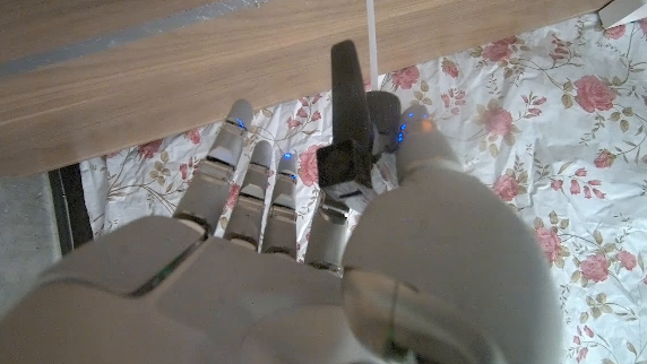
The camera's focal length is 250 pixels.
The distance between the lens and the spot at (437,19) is 44.7 cm.
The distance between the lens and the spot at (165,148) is 53.1 cm.
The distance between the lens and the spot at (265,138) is 54.2 cm.
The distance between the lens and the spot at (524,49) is 58.8 cm.
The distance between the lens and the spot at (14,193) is 47.6 cm.
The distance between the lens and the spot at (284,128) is 54.7 cm.
